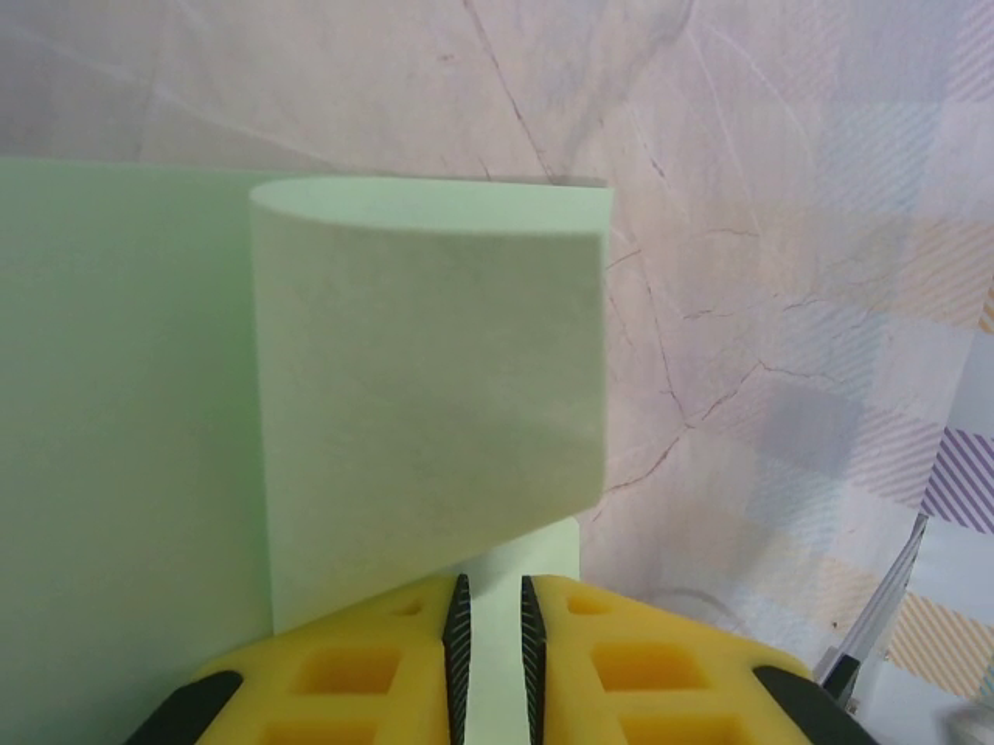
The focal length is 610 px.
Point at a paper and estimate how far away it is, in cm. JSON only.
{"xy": [429, 325], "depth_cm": 7.4}
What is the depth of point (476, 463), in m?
0.087
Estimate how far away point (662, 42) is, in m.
0.093
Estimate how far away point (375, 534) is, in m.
0.077
